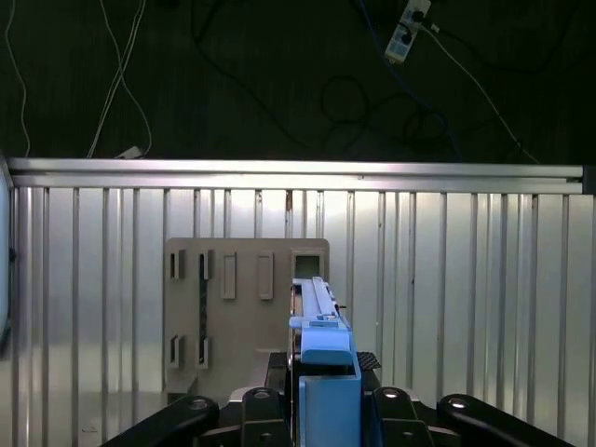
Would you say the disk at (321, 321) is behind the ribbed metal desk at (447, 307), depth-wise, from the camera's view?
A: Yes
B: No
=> B: No
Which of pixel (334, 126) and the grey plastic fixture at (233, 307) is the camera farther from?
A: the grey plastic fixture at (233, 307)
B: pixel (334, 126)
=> B: pixel (334, 126)
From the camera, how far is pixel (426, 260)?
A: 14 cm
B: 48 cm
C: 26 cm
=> B: 48 cm
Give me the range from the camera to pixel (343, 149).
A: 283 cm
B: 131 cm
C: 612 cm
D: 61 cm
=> B: 131 cm
